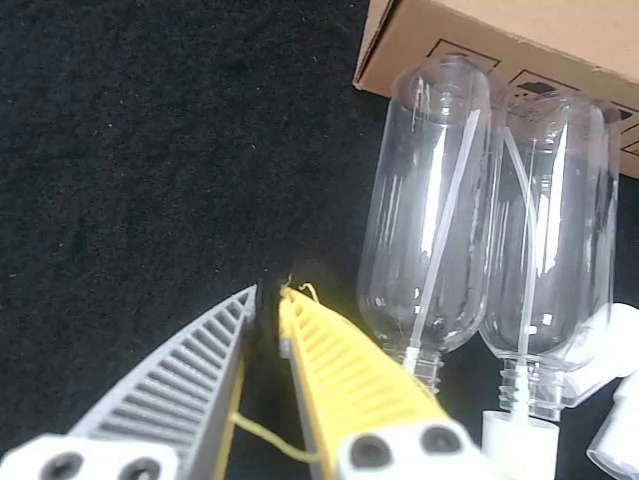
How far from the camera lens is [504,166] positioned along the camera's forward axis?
16.6 centimetres

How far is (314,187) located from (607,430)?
0.140m

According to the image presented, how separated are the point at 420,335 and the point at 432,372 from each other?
0.041ft

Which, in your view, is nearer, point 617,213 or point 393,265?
point 393,265

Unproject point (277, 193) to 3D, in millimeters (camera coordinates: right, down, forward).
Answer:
(-12, -15, 172)

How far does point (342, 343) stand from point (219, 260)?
0.067 meters

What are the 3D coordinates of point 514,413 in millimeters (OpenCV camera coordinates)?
(66, 58, 147)

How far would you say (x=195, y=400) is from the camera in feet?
0.303

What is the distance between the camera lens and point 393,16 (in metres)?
0.150

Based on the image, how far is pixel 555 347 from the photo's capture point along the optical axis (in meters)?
0.145

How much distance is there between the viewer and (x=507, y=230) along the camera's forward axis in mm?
158

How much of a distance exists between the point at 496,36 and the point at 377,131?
0.056 metres

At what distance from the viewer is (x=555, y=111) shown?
165mm

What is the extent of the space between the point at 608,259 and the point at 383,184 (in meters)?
0.079

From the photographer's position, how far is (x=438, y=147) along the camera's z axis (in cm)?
15.2

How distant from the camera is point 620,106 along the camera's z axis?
0.163 m

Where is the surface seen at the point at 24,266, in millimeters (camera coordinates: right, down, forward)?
(-92, 11, 148)

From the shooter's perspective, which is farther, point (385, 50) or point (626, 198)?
point (626, 198)

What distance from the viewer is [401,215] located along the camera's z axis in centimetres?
14.7

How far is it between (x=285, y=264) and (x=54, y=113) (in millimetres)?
99

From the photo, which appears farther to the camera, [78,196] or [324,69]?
[324,69]
